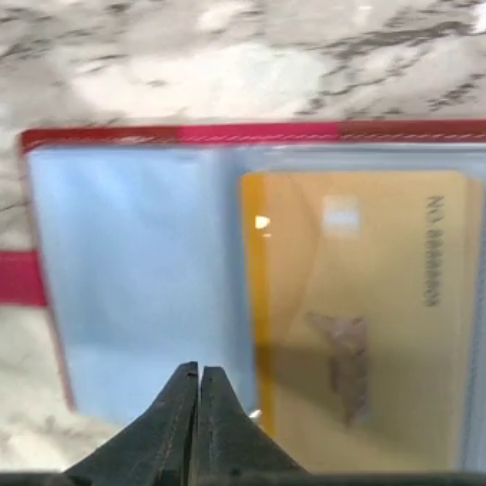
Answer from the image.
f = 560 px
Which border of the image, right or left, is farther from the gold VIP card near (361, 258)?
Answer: Left.
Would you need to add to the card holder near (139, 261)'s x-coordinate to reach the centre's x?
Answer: Yes.
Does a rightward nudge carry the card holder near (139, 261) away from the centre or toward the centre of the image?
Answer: Toward the centre.
